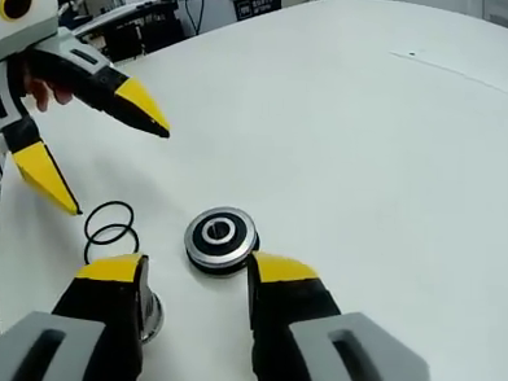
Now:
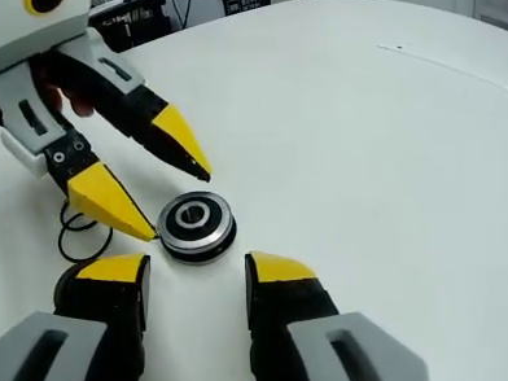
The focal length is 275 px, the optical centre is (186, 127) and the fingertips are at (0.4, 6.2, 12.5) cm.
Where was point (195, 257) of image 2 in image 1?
[219, 271]
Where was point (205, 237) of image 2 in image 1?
[230, 253]
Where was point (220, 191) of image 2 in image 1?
[242, 205]
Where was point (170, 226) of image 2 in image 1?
[196, 241]
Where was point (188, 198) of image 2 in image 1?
[214, 214]
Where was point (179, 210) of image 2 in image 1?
[205, 226]
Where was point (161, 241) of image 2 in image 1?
[187, 255]
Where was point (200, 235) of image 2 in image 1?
[225, 250]
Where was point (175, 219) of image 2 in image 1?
[201, 235]
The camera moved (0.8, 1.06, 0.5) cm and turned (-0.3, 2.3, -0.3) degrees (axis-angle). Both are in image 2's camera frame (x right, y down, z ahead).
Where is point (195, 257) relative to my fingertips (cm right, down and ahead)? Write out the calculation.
In image 1: (219, 271)
Lens distortion: too large to triangulate
Depth ≈ 13.5 cm
Right of the camera ≈ 0.5 cm
Down from the camera ≈ 7.0 cm
From the fingertips = (right, down, depth) - fingertips = (0.5, 7.0, 13.5) - (0.4, 6.2, 12.5) = (0.1, 0.8, 1.0) cm
Between the fingers? maybe
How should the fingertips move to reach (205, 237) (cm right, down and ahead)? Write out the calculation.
In image 1: (230, 253)
Lens distortion: too large to triangulate
Depth ≈ 13.4 cm
Right of the camera ≈ 1.0 cm
Down from the camera ≈ 5.7 cm
From the fingertips = (right, down, depth) - fingertips = (1.0, 5.7, 13.4) - (0.4, 6.2, 12.5) = (0.6, -0.5, 0.9) cm
Between the fingers? maybe
